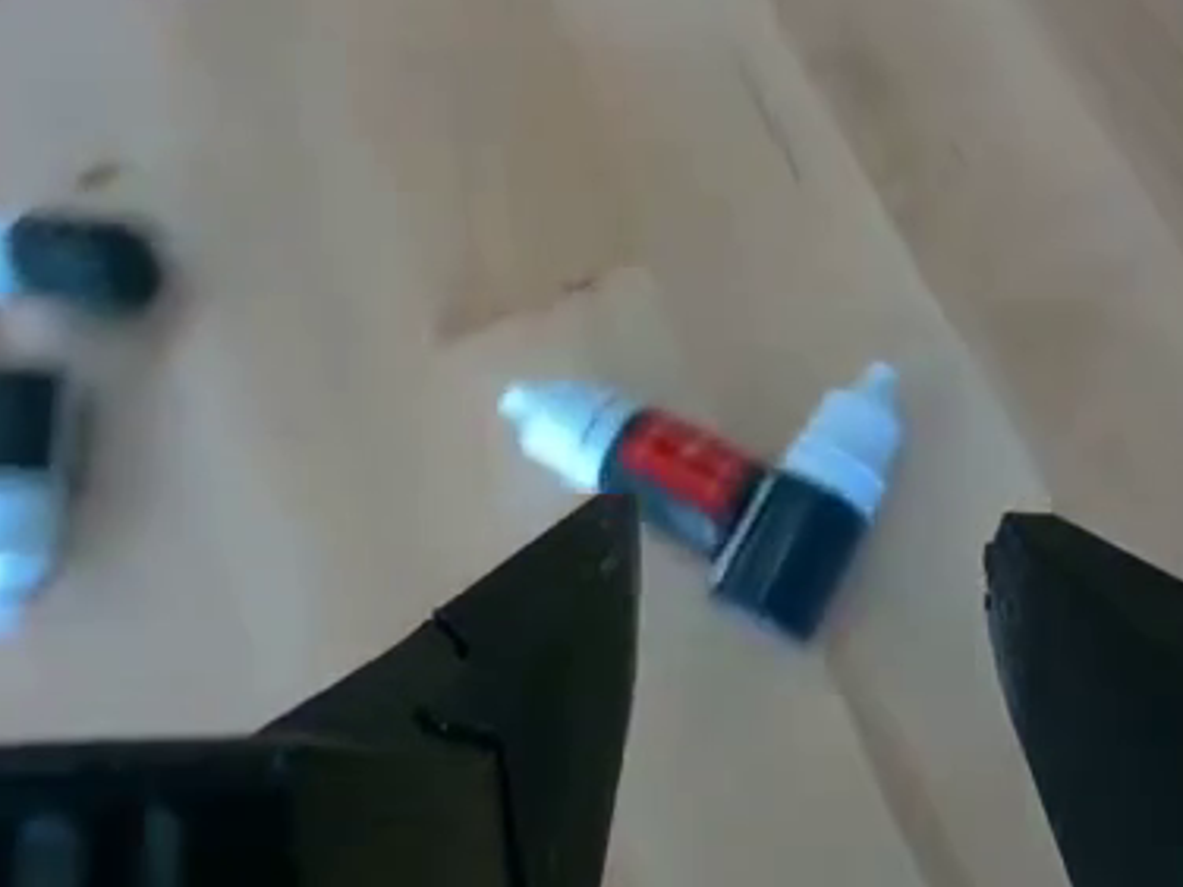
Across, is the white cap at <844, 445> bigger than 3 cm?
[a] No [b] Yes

a

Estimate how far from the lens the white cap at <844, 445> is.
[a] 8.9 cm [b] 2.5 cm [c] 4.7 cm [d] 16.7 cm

d

